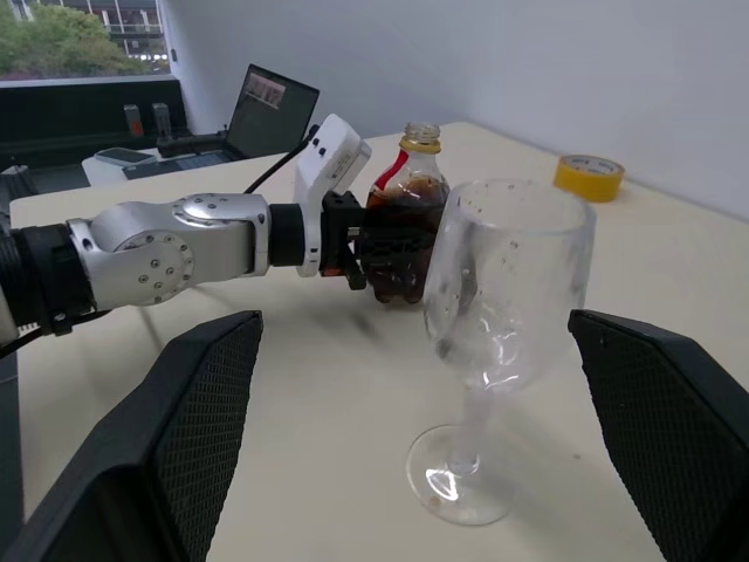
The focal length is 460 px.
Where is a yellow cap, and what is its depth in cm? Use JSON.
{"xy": [593, 178], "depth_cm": 61.9}
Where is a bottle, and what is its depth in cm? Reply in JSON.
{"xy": [406, 199], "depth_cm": 35.7}
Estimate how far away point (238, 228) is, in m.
0.318
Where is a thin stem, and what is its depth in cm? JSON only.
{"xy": [469, 432], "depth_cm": 26.5}
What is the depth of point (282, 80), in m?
0.941
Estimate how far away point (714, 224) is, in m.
0.582
